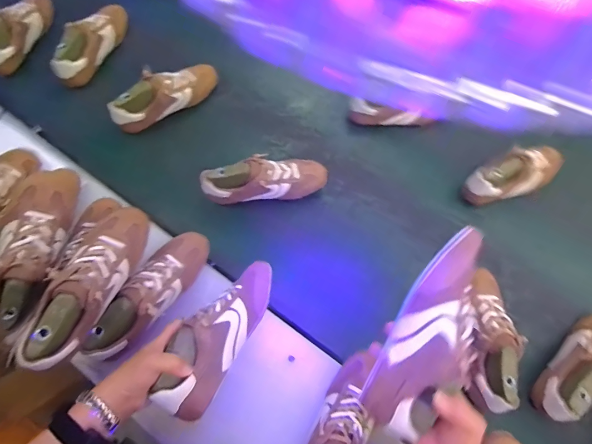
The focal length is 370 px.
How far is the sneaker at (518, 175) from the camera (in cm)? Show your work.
Edge pixels: (466, 202), (556, 149)
True size across the view ≈ 21.1 cm
Apparent size = √((556 - 466)² + (202 - 149)²) = 104 px
Depth = focal length × true size / apparent size = 370 × 21.1 / 104 = 75.1 cm
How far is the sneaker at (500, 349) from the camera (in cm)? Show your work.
Edge pixels: (488, 270), (482, 412)
True size across the view ≈ 24.1 cm
Apparent size = √((488 - 482)² + (412 - 270)²) = 142 px
Depth = focal length × true size / apparent size = 370 × 24.1 / 142 = 62.8 cm
